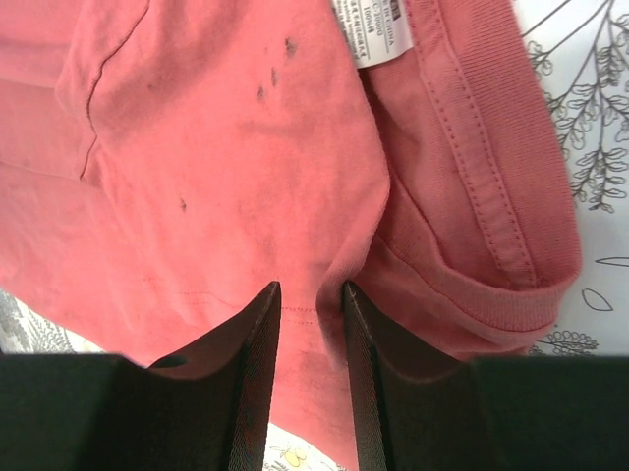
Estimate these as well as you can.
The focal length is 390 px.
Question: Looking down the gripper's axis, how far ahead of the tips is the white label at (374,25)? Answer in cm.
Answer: About 3.8cm along the axis.

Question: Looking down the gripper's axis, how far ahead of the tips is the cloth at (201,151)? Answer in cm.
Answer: About 6.6cm along the axis.

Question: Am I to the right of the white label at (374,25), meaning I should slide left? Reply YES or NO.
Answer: NO

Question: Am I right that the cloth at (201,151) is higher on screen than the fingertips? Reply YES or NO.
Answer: YES.

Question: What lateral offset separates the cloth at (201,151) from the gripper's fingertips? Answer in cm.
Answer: Maybe 5.2cm to the left.

